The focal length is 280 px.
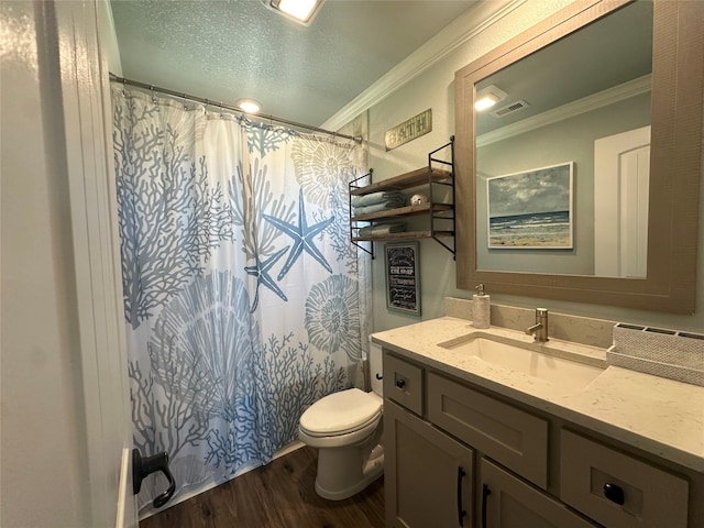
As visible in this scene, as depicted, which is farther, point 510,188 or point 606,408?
point 510,188

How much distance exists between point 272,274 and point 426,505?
136 cm

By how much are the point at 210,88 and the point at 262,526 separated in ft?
8.26

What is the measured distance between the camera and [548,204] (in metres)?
1.14

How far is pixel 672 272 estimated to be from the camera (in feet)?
2.85

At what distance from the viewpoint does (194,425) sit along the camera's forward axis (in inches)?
60.5

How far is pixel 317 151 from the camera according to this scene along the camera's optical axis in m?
1.94

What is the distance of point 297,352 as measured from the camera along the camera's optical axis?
189 cm

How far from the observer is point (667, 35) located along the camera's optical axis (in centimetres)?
86

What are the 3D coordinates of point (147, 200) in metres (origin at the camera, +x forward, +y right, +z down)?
(1.38, -1.00, -0.31)

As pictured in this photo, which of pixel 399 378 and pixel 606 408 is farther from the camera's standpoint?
pixel 399 378

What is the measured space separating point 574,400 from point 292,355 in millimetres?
1529

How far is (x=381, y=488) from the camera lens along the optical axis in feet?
5.18

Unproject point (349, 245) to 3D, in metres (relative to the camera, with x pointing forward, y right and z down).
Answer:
(2.10, -0.02, -0.14)

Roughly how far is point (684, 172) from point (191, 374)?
7.06 feet

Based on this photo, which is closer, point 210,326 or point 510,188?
point 510,188

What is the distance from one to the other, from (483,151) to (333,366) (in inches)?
64.6

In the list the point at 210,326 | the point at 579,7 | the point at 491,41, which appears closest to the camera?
the point at 579,7

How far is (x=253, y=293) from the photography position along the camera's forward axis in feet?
5.49

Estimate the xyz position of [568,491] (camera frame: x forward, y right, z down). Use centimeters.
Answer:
(68, 52, 55)

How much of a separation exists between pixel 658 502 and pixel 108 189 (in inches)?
50.7

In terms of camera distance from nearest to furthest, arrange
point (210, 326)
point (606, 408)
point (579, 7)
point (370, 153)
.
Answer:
point (606, 408), point (579, 7), point (210, 326), point (370, 153)

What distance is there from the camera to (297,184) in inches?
73.4
